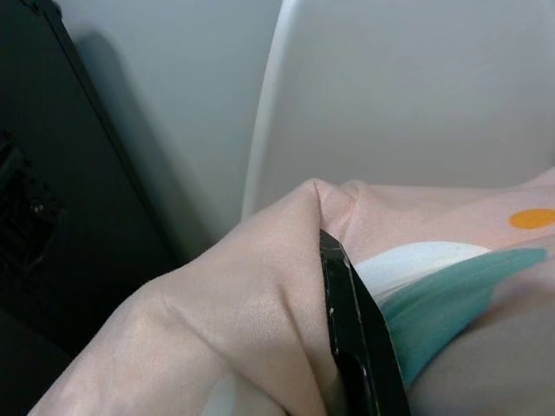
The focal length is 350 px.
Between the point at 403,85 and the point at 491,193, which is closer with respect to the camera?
the point at 491,193

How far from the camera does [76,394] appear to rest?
0.084m

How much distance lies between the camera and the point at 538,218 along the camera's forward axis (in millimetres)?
105

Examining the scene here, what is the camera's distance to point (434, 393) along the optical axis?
0.235 feet

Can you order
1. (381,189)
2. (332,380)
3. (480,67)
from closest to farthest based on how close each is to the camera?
(332,380) → (381,189) → (480,67)

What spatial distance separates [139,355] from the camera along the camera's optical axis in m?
0.079

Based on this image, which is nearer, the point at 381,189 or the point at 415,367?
the point at 415,367

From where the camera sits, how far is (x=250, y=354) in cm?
6.8

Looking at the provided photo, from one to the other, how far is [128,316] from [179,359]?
0.067 feet

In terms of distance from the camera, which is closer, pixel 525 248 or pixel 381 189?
pixel 525 248

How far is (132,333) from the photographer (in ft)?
0.272

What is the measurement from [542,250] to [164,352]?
0.313 feet

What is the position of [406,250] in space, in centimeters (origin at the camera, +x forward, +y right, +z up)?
(10.4, 3.7, -1.3)

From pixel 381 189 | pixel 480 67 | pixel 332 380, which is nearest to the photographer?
pixel 332 380

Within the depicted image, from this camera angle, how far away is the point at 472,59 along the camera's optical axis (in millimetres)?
351

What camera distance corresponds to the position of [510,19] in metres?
0.327

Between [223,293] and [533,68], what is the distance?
0.398m

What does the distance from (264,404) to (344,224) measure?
0.215 feet

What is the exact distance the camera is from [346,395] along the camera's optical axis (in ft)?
0.213

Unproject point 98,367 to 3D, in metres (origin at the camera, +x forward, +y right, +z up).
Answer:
(0.085, -0.044, -0.039)

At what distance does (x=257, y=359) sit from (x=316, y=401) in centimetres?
1.3

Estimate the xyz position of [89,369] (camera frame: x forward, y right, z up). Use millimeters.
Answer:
(86, -47, -40)

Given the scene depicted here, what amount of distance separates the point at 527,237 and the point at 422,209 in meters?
0.030
